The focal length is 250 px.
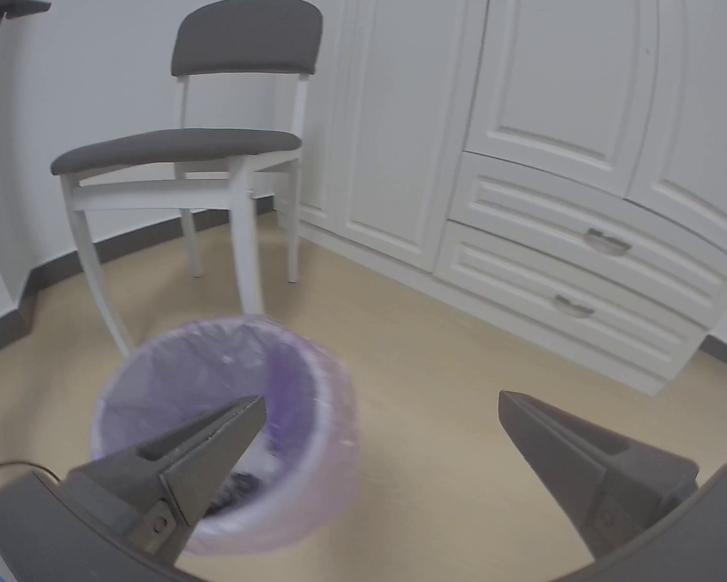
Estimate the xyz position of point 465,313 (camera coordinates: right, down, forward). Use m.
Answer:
(0.315, 0.072, 0.748)

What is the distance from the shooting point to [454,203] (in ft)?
2.026

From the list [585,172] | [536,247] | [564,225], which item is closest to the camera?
[585,172]

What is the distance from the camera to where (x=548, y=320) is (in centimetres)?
58.3

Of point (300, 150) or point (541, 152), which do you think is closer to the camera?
point (541, 152)

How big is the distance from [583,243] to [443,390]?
0.463 meters

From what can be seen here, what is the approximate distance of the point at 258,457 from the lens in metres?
0.252

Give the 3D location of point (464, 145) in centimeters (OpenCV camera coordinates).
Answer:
(24.8, -35.6, 53.8)

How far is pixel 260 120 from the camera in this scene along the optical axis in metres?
1.036

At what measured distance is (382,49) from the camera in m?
0.531

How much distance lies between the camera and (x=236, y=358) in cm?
29.2

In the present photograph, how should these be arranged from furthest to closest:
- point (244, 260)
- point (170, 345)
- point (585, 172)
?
1. point (585, 172)
2. point (244, 260)
3. point (170, 345)

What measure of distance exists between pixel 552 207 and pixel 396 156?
17.18 inches

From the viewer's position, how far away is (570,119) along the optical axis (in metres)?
0.368

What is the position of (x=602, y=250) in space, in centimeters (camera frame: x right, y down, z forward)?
(54.1, -8.3, 42.9)

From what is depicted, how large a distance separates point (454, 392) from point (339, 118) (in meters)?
0.848

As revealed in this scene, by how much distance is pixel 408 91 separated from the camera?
1.816ft

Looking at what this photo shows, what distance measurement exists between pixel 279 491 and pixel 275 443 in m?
0.137

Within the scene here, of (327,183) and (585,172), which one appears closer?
(585,172)

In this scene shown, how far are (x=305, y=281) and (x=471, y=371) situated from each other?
1.823ft

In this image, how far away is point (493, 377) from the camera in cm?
54.4

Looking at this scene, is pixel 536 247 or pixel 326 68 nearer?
pixel 536 247

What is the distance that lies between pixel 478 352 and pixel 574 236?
14.61 inches
